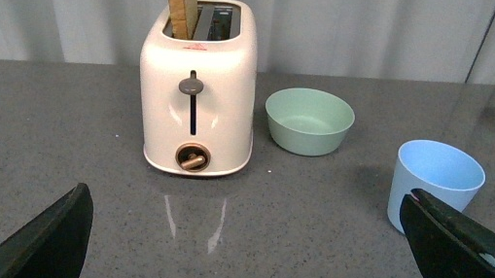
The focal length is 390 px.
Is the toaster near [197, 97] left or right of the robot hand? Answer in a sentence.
For the toaster near [197, 97], it's left.
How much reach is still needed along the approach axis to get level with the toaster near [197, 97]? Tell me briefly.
Close to 10.8 inches.
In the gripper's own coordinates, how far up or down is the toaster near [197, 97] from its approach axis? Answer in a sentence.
It's 4.3 inches down.
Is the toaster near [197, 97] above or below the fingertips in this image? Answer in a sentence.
The toaster near [197, 97] appears above the fingertips in the image.
